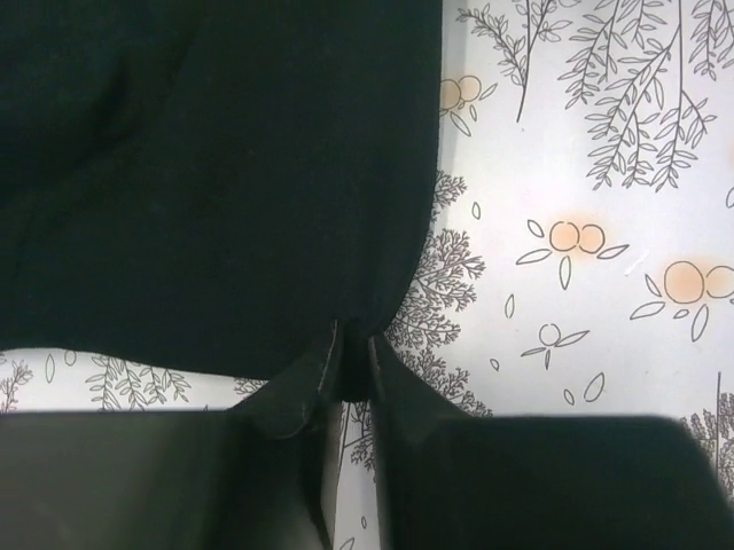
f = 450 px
Query: Distance from point column 171, row 147 to point column 88, row 335 in mm? Number only.
Result: 79
Query: Let me know the depth of point column 30, row 139. (in mm) Number only.
Result: 173
Query: What's the camera depth reading for point column 88, row 335 in mm? Number only.
Result: 173
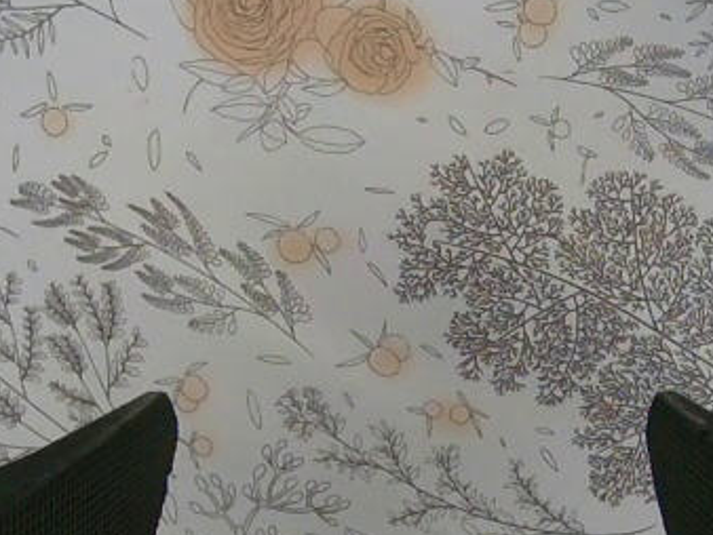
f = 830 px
Query: Distance from point column 414, row 325 to point column 178, row 104 in mm? Number only.
Result: 104
Query: Let me know the depth of point column 131, row 276. (in mm) Number only.
Result: 283
Query: What's the camera depth reading for point column 553, row 335 in mm? Number only.
Result: 263
